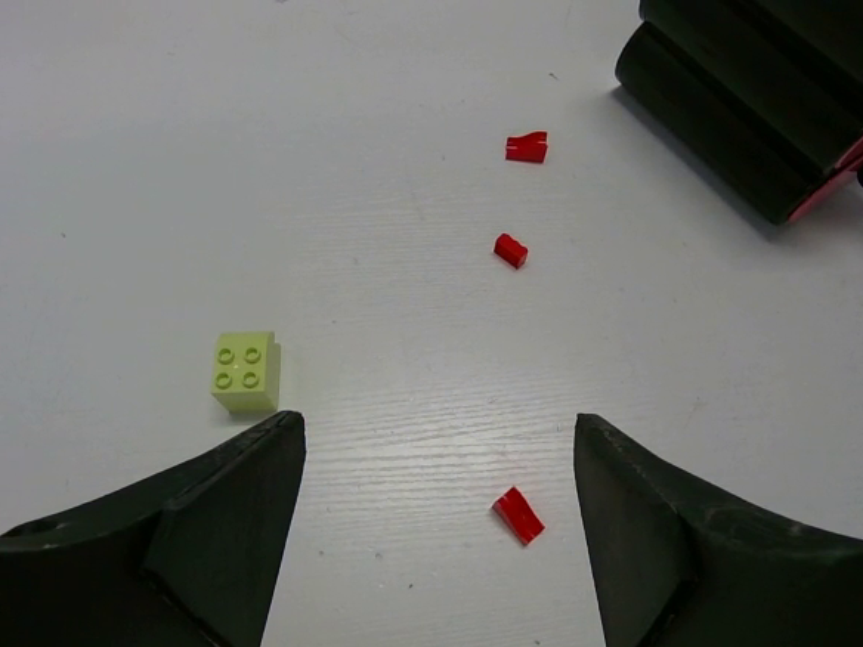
Query: If the gripper drifted off the small red lego at (x=513, y=508) and ended up over the yellow-green brick at (x=247, y=361), which way did it drift, left or right?
Result: left
Query: Which of the small red lego at (x=513, y=508) or the yellow-green brick at (x=247, y=361) sits with a smaller gap to the image's upper border?
Result: the yellow-green brick
Query: Gust hitting the yellow-green brick at (x=247, y=361) on its outward-facing side: would it move left or right in the photo?
Result: right
